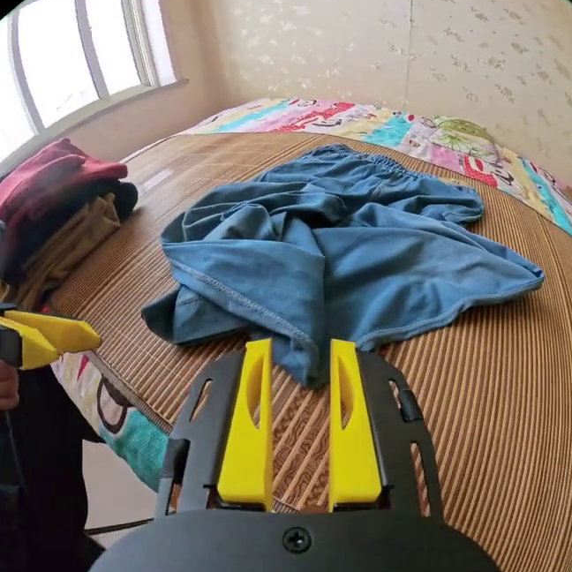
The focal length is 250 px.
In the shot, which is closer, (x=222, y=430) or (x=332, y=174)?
(x=222, y=430)

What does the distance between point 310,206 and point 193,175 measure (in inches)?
16.65

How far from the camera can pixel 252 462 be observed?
0.06m

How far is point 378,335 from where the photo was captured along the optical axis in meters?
0.23

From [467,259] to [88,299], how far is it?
56.2cm

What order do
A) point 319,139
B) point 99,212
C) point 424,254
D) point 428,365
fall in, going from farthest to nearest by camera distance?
point 319,139 → point 99,212 → point 424,254 → point 428,365

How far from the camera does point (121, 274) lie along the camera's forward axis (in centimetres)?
35.7

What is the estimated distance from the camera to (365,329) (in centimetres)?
24.0

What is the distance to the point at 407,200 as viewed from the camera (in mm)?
410

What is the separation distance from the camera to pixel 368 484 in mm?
49

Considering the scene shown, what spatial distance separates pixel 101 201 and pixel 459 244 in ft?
2.04

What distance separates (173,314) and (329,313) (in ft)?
0.54

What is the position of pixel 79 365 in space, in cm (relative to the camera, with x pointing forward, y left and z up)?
(25.0, 27.8, -8.5)

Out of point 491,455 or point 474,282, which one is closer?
point 491,455

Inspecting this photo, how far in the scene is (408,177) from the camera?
0.49m

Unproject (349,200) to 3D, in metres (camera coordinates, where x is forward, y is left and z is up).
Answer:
(0.404, -0.104, 0.146)

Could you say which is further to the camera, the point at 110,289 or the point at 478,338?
the point at 110,289

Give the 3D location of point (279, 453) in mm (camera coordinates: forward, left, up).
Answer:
(167, 7, -133)

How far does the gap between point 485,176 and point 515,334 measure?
62.8 centimetres

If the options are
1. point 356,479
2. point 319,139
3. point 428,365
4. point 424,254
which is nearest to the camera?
point 356,479

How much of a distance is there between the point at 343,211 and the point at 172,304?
0.27 metres

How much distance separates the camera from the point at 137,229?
17.73 inches

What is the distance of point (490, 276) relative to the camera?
0.26 metres
